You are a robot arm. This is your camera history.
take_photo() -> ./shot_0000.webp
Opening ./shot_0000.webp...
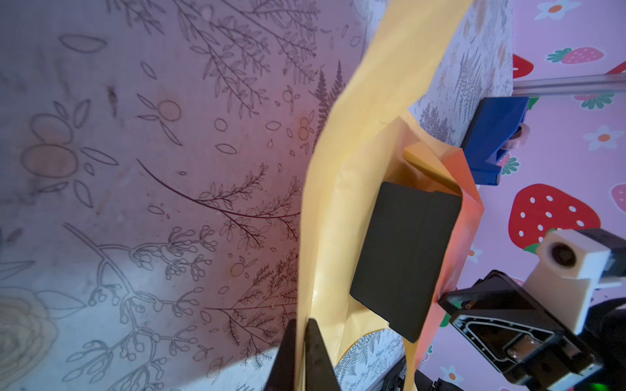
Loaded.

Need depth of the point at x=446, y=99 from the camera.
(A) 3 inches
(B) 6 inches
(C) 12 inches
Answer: C
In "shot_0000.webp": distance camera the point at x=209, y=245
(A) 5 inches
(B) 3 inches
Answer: A
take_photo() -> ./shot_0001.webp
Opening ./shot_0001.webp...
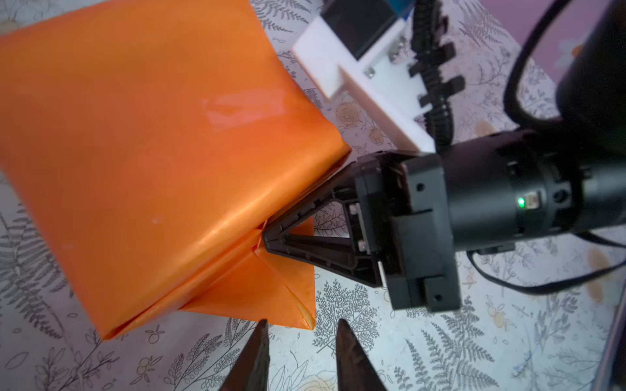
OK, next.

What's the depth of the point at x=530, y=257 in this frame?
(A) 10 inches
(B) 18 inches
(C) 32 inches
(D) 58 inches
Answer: A
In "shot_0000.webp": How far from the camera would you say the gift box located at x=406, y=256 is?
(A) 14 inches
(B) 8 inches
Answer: B
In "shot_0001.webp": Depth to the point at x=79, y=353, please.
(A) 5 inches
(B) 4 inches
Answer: A
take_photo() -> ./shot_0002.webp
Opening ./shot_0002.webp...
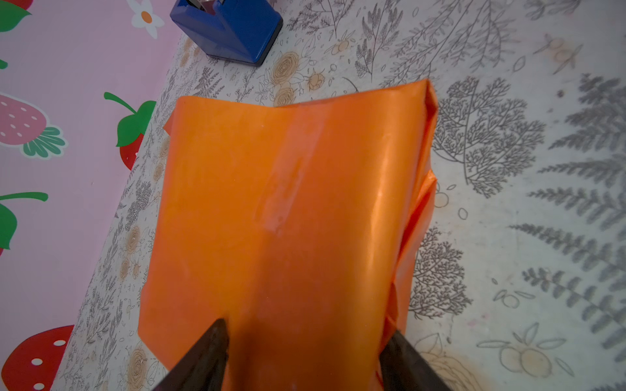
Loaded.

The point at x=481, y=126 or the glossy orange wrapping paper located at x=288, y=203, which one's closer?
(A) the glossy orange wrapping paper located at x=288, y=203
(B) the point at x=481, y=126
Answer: A
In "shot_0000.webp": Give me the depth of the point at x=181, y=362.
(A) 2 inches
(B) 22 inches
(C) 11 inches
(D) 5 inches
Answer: D
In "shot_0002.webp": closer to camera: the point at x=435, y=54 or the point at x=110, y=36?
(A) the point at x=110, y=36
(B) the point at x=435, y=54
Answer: B
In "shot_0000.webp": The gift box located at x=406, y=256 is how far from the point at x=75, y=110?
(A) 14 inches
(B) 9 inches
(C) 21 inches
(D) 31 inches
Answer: B
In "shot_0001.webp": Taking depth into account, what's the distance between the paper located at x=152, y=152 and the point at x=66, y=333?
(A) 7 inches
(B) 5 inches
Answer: B
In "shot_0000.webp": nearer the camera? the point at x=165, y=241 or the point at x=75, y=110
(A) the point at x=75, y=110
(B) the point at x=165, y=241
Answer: A
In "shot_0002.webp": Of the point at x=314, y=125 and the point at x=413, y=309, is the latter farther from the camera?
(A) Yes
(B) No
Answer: A
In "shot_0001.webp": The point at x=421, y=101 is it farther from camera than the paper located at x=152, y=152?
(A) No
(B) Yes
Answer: B
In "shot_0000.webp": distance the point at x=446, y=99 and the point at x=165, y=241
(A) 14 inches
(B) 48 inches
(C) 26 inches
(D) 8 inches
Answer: A
